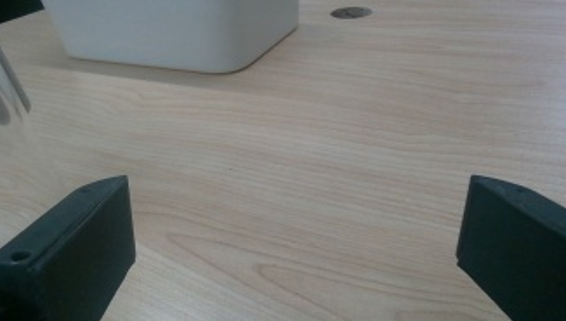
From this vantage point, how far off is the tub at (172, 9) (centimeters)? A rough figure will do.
The tub at (172, 9) sits about 31 cm away.
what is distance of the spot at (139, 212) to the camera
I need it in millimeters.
198 mm from the camera.
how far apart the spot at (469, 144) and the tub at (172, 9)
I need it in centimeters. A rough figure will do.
My estimate is 25 cm.
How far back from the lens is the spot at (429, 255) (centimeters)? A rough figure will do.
Estimated at 16 cm.
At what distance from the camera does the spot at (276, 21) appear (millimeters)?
Depth: 373 mm.
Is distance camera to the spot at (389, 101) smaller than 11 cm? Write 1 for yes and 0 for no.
0
